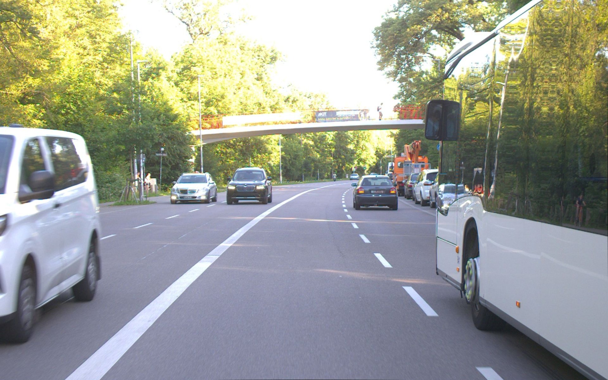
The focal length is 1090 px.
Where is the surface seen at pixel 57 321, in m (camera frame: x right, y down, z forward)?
(-2.33, 1.28, 10.33)

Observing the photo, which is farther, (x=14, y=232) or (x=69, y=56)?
(x=69, y=56)

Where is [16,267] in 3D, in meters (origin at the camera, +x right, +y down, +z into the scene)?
(-2.53, 0.71, 9.60)

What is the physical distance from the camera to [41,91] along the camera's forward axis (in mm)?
52144

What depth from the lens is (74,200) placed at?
36.9ft

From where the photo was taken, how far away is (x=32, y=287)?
973cm

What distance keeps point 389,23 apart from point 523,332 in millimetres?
65616

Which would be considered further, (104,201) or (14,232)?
(104,201)

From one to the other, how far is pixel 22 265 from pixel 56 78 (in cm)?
4452

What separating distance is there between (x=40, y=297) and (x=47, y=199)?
1035mm

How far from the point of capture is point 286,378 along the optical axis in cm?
805

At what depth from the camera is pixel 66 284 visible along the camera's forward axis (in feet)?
35.3

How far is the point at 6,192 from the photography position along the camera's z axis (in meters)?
10.4

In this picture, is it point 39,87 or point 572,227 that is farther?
point 39,87

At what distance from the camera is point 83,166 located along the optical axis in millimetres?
12116

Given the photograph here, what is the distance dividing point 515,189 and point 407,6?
67181 millimetres

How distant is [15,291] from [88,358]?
4.05 feet

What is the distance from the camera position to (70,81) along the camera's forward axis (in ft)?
167

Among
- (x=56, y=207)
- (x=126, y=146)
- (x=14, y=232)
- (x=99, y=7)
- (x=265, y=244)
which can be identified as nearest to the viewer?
(x=14, y=232)

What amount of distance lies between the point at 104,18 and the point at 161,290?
60586 mm

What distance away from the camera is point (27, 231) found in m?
9.91

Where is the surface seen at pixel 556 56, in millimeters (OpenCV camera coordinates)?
(1776, -897, 7571)

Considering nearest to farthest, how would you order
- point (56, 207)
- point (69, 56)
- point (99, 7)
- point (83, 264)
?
point (56, 207) → point (83, 264) → point (69, 56) → point (99, 7)
